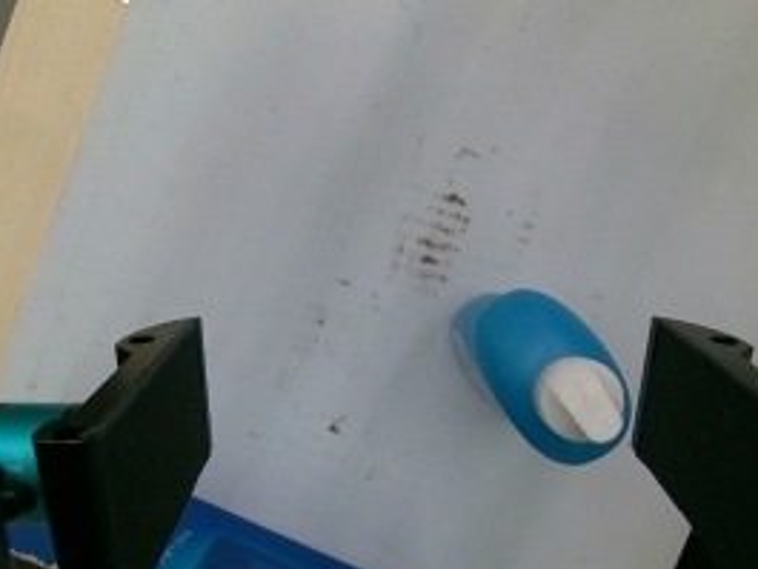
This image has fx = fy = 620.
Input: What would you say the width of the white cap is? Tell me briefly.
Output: Just about 31 mm.
